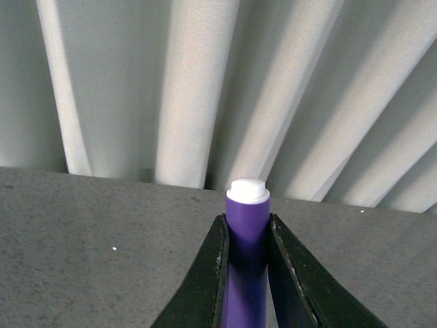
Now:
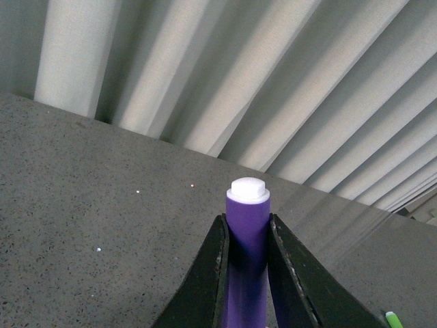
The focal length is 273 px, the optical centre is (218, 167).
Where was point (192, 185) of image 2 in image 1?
hidden
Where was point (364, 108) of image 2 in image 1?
out of view
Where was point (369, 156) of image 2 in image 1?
out of view
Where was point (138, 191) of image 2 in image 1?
hidden
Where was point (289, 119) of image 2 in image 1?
[400, 163]
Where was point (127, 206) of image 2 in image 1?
hidden
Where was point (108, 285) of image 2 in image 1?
out of view
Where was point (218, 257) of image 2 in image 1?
on the gripper
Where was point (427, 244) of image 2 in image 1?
out of view
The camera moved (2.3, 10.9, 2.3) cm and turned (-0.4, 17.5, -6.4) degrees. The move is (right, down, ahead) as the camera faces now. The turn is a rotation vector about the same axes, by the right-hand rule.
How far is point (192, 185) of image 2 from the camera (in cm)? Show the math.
Same point in image 1: hidden, so can't triangulate
Estimated depth ≈ 44.4 cm
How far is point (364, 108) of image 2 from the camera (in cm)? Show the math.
Same point in image 1: out of view, so can't triangulate
Estimated depth ≈ 53.4 cm
